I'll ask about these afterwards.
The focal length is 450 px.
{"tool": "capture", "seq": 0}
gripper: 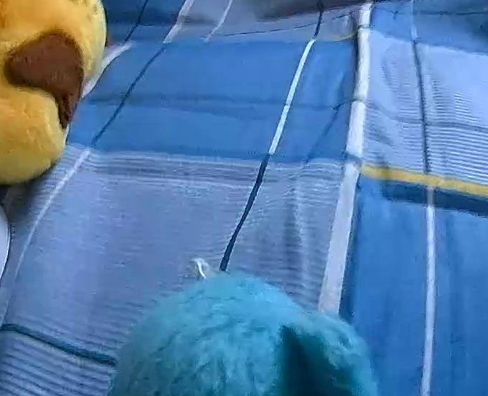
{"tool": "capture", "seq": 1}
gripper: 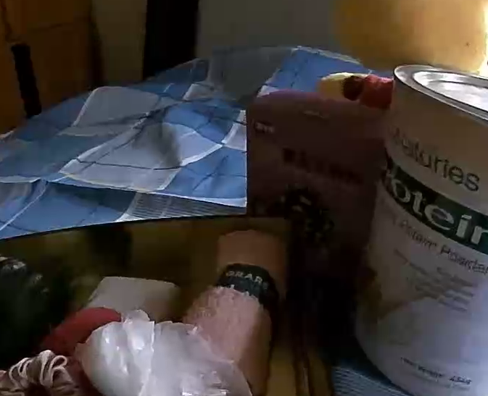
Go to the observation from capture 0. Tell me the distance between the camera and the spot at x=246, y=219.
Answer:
The depth is 184 millimetres.
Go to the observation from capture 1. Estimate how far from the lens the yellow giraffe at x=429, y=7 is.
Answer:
235 millimetres.
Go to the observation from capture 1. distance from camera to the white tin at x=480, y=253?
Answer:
Estimated at 179 millimetres.
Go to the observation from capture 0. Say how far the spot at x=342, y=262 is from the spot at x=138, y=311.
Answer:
My estimate is 79 millimetres.
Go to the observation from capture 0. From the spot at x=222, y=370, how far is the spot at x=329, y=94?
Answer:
196 millimetres
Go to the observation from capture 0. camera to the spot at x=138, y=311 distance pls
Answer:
Close to 158 millimetres.
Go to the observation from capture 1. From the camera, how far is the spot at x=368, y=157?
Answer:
The depth is 275 millimetres.
